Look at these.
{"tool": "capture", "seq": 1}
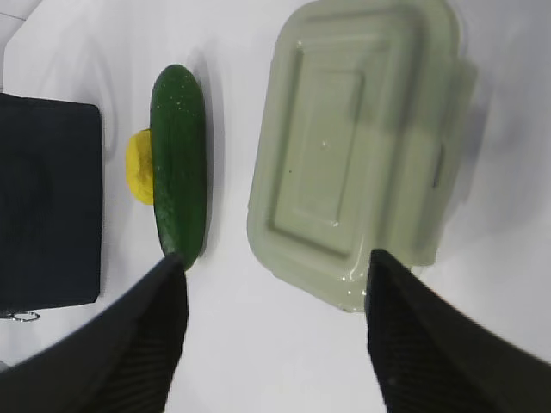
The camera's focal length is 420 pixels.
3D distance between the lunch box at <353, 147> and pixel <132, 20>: 0.39 meters.
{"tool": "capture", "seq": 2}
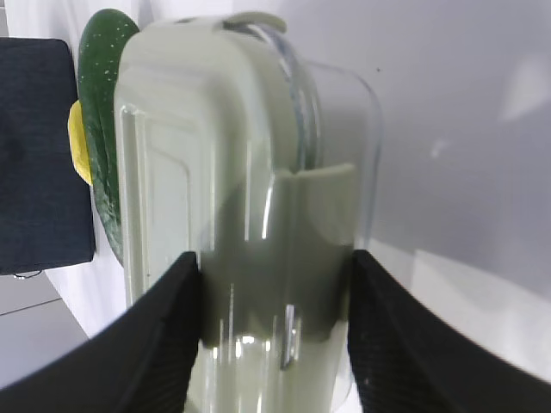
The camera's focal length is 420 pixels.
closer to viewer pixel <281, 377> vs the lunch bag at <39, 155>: Pixel <281, 377>.
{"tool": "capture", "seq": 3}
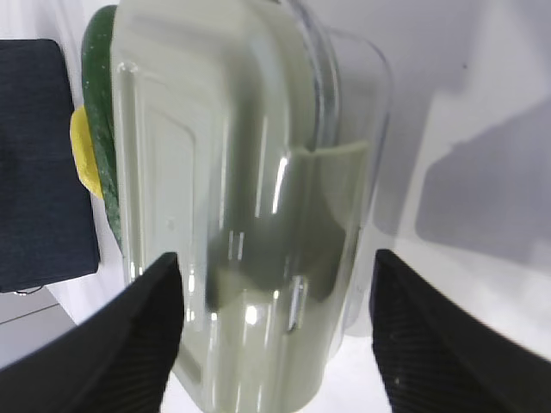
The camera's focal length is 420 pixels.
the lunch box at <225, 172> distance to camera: 0.10 meters.
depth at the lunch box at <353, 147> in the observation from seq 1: 0.19 meters.
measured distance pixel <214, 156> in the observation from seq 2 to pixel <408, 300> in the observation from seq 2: 0.05 meters.
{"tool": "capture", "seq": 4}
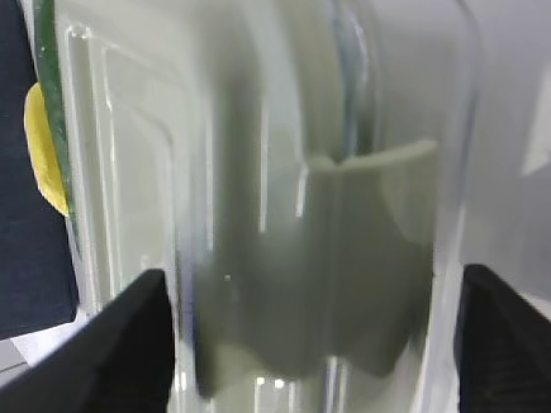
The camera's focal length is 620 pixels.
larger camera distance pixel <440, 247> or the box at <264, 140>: Pixel <440, 247>.
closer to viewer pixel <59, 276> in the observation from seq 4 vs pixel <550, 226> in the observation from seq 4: Pixel <550, 226> in the observation from seq 4.
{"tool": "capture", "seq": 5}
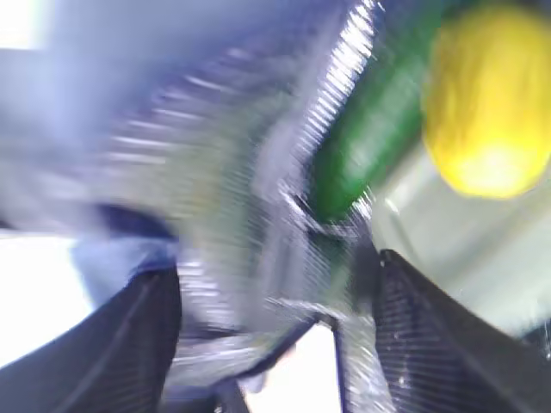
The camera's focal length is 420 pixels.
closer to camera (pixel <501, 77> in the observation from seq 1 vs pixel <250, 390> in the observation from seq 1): Pixel <501, 77> in the observation from seq 1.
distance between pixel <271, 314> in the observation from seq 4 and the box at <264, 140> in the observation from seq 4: 0.03 meters.
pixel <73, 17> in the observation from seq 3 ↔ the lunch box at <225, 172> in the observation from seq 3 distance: 0.34 meters.
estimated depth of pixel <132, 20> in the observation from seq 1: 0.47 meters.
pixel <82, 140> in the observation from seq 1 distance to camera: 0.48 meters.
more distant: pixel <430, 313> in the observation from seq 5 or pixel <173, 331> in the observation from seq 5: Pixel <173, 331> in the observation from seq 5.
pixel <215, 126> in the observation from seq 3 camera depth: 0.10 meters.
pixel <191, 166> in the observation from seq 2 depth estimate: 0.11 meters.
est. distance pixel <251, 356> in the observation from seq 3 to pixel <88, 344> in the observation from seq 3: 0.05 meters.
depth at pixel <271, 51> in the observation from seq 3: 0.09 meters.
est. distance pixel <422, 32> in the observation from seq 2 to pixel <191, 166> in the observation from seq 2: 0.07 meters.
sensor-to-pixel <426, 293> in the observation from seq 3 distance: 0.09 meters.
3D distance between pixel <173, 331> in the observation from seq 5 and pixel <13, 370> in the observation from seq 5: 0.05 meters.
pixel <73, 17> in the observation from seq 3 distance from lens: 0.36 meters.
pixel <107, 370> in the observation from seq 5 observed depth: 0.07 meters.
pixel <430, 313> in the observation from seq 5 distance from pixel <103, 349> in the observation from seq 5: 0.06 meters.
